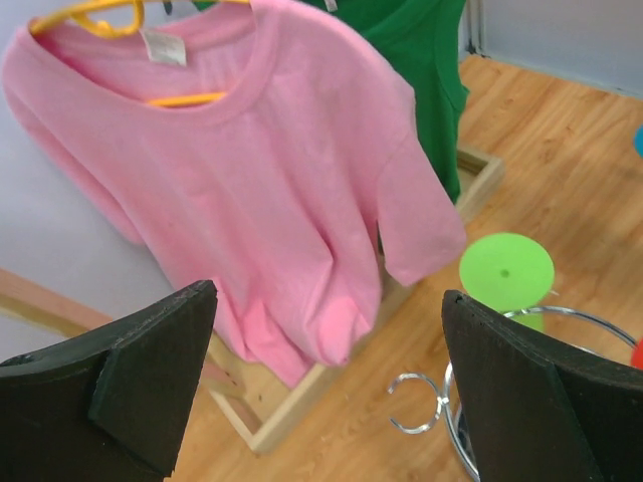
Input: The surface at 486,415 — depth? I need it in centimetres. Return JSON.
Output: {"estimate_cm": 10.5}
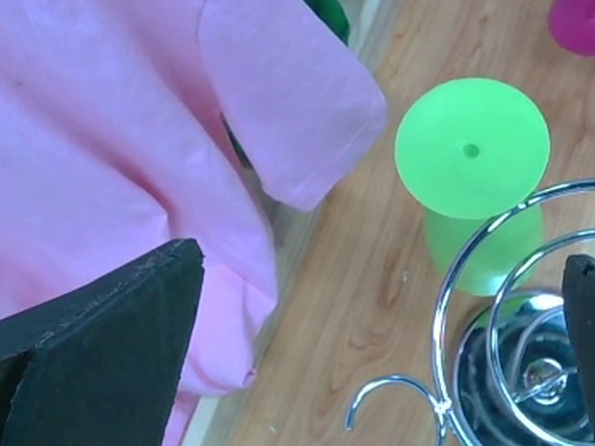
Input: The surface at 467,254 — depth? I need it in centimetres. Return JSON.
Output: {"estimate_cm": 28.7}
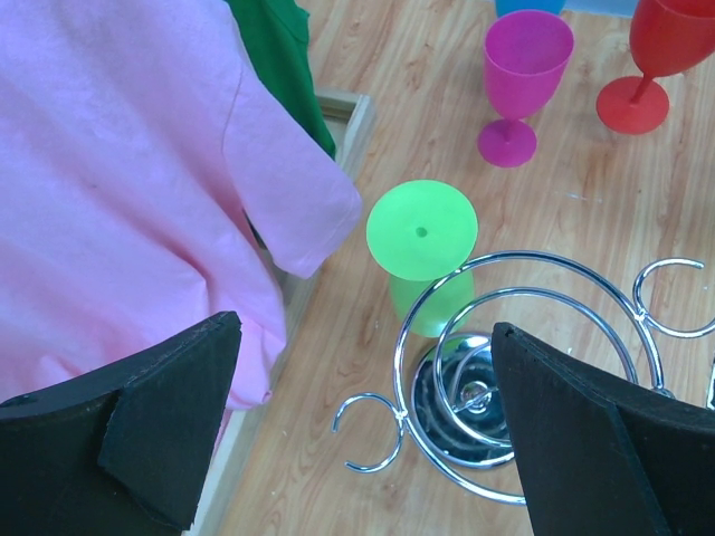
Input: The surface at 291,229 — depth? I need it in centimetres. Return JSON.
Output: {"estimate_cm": 36.0}
